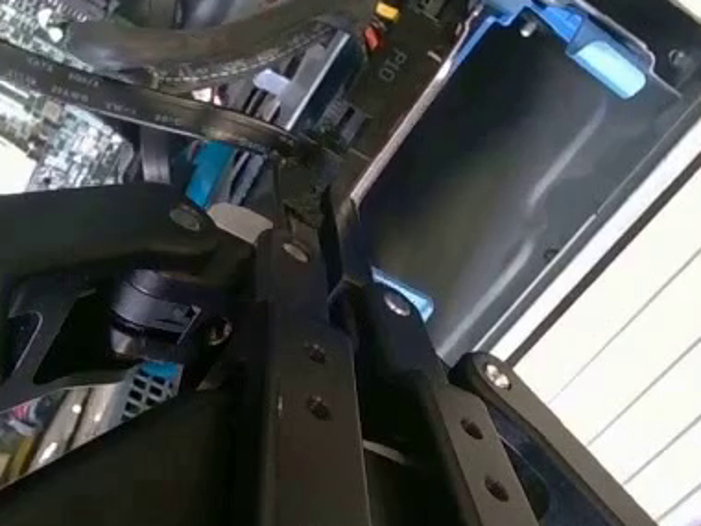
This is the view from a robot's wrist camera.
Question: How far back from the lens is the spot at (314, 370)?
Answer: 8.9cm

Question: How far is the spot at (176, 117) from me, looking through this camera?
Answer: 12.9cm

Question: For this image, determine the depth of the spot at (572, 340).
Answer: 39.2cm

